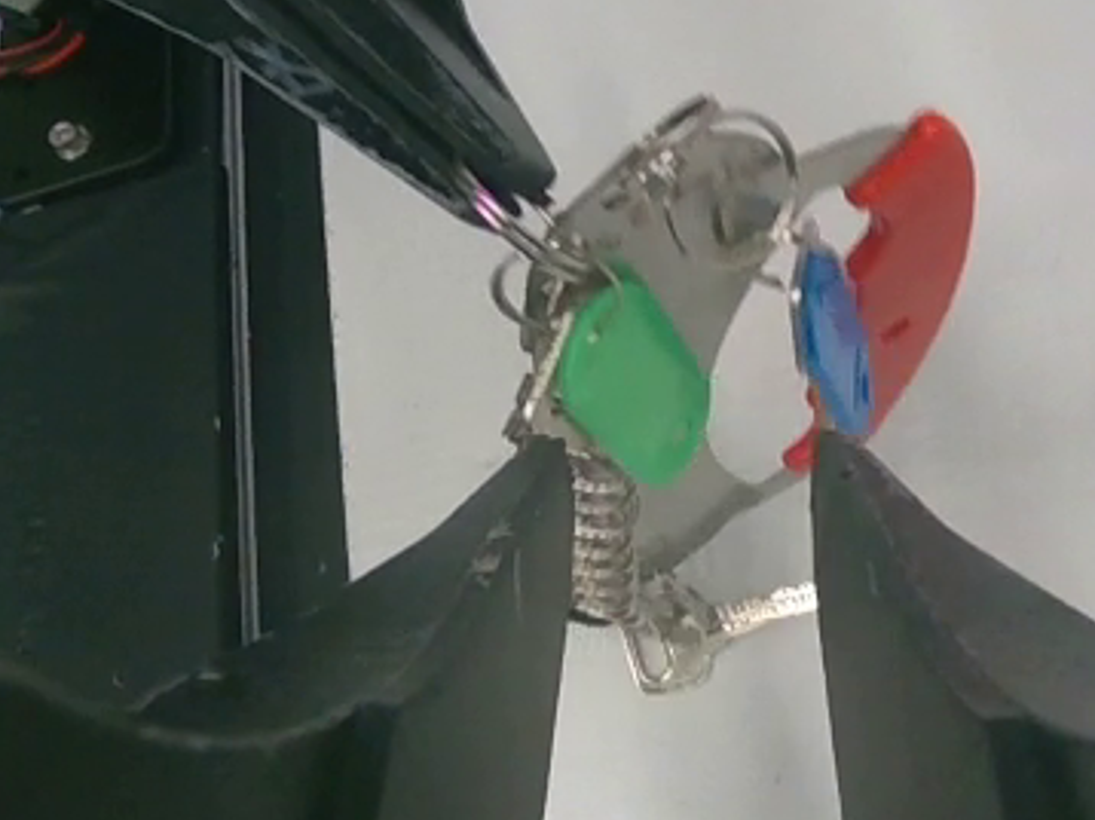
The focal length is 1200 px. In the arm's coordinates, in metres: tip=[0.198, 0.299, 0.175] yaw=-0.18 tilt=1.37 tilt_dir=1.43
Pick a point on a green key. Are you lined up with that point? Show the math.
Green key: pixel (631, 387)
Where the gripper would land if lowered vertically: (821, 702)
Gap right in the image ≈ -0.010 m
Gap up in the image ≈ 0.016 m
Image right, in the arm's axes = (cos(yaw), sin(yaw)) = (cos(-0.18), sin(-0.18)) = (0.984, -0.179)
Image up, in the arm's axes = (-sin(yaw), cos(yaw)) = (0.179, 0.984)
Move = gap right × image right + gap up × image up = -0.010 × (0.984, -0.179) + 0.016 × (0.179, 0.984) = (-0.007, 0.018) m
Goal = tip + move = (0.198, 0.299) + (-0.007, 0.018) = (0.191, 0.317) m
Distance to move = √((-0.007)² + 0.018²) = 0.019 m
Lined up (within 0.02 m)? 0.019 < 0.02, so yes
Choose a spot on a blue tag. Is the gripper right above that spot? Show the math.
Blue tag: pixel (815, 304)
Where the gripper would land if lowered vertically: (821, 702)
Gap right in the image ≈ 0.015 m
Gap up in the image ≈ 0.035 m
Image right, in the arm's axes = (cos(yaw), sin(yaw)) = (cos(-0.18), sin(-0.18)) = (0.984, -0.179)
Image up, in the arm's axes = (-sin(yaw), cos(yaw)) = (0.179, 0.984)
Move = gap right × image right + gap up × image up = 0.015 × (0.984, -0.179) + 0.035 × (0.179, 0.984) = (0.021, 0.032) m
Goal = tip + move = (0.198, 0.299) + (0.021, 0.032) = (0.219, 0.331) m
Distance to move = √(0.021² + 0.032²) = 0.038 m
Lined up (within 0.02 m)? 0.038 ≥ 0.02, so no
